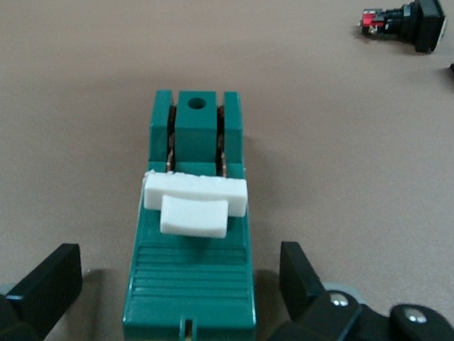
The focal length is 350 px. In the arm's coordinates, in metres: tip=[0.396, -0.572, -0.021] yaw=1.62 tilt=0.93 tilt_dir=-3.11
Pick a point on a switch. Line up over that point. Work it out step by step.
Switch: pixel (194, 266)
Going straight down, the gripper lands at: (180, 262)
Offset right in the picture ≈ 0.008 m
Offset up in the picture ≈ -0.024 m
Picture right, in the arm's axes = (cos(yaw), sin(yaw)) = (cos(1.62), sin(1.62)) = (-0.049, 0.999)
Picture up, in the arm's axes = (-sin(yaw), cos(yaw)) = (-0.999, -0.049)
Move = offset right × picture right + offset up × picture up = 0.008 × (-0.049, 0.999) + (-0.024) × (-0.999, -0.049) = (0.024, 0.009) m
New position = tip + move = (0.396, -0.572) + (0.024, 0.009) = (0.420, -0.563) m
Length of the move = √(0.024² + 0.009²) = 0.026 m
Already lined up (within 0.02 m)? 0.026 ≥ 0.02, so no
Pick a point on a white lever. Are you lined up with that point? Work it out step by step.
White lever: pixel (195, 203)
Going straight down, the gripper lands at: (180, 262)
Offset right in the picture ≈ 0.008 m
Offset up in the picture ≈ -0.008 m, after correcting for the viewing angle (in raw pixels, the point is above the landing spot)
Picture right, in the arm's axes = (cos(yaw), sin(yaw)) = (cos(1.62), sin(1.62)) = (-0.049, 0.999)
Picture up, in the arm's axes = (-sin(yaw), cos(yaw)) = (-0.999, -0.049)
Move = offset right × picture right + offset up × picture up = 0.008 × (-0.049, 0.999) + (-0.008) × (-0.999, -0.049) = (0.008, 0.008) m
New position = tip + move = (0.396, -0.572) + (0.008, 0.008) = (0.404, -0.564) m
Length of the move = √(0.008² + 0.008²) = 0.011 m
Lined up (within 0.02 m)? 0.011 < 0.02, so yes
